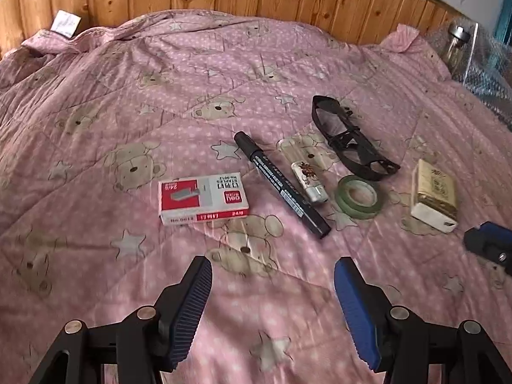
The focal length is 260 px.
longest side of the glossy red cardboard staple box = 6.9cm
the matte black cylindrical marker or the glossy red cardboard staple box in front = the glossy red cardboard staple box
